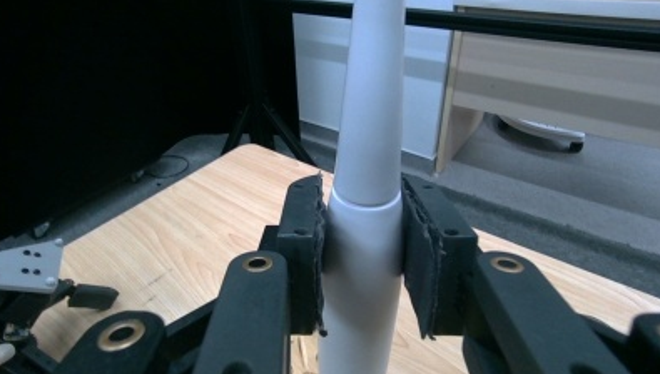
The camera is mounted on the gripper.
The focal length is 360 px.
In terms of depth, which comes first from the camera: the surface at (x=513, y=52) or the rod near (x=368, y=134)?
The rod near (x=368, y=134) sits closer.
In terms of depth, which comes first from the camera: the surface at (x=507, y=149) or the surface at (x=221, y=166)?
The surface at (x=221, y=166) sits closer.
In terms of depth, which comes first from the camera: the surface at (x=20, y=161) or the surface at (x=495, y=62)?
The surface at (x=20, y=161) sits closer.
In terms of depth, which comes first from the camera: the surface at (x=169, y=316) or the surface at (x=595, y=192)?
The surface at (x=169, y=316) sits closer.
